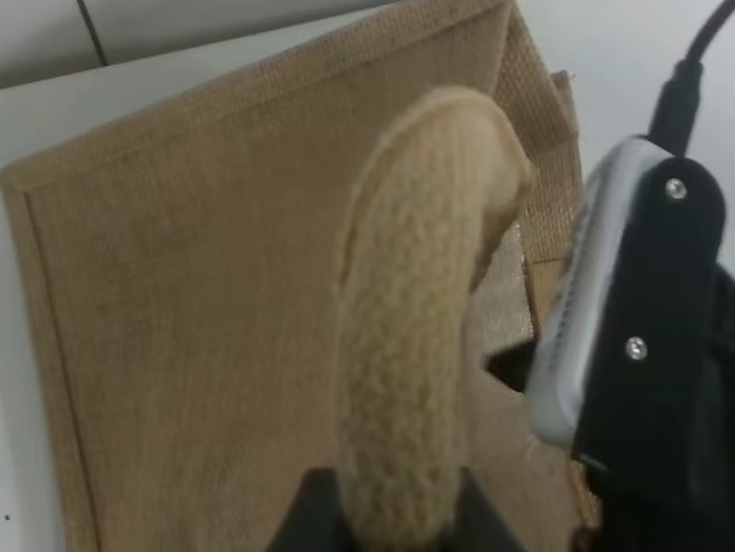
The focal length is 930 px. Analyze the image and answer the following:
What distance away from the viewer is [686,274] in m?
0.207

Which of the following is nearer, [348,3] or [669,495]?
[669,495]

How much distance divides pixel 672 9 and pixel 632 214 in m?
0.291

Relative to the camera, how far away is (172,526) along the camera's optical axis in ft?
1.361

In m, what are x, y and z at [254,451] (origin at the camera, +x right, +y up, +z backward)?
(-0.050, -0.078, -0.413)

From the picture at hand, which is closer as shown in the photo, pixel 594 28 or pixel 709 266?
pixel 709 266

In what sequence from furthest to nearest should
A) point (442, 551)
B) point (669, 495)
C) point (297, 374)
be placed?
point (297, 374)
point (669, 495)
point (442, 551)

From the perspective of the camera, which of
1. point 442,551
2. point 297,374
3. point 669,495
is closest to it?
point 442,551

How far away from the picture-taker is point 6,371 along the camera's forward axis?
1.439 feet

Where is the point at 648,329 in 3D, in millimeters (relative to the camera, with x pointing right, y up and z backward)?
(61, -12, -204)

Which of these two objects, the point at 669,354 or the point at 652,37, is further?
the point at 652,37

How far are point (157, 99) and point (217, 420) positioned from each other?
0.165 metres

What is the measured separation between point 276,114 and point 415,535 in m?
0.346

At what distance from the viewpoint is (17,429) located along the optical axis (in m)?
0.434

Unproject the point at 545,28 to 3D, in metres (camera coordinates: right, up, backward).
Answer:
(0.086, 0.120, -0.461)

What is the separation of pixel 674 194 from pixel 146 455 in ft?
0.950

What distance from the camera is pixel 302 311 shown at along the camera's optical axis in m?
0.415

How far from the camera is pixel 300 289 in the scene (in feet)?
1.364

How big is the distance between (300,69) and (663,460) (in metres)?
0.276

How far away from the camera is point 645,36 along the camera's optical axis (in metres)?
0.461

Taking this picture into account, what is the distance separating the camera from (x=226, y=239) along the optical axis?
427 mm

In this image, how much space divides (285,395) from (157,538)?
86 mm

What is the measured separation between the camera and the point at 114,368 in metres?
0.434
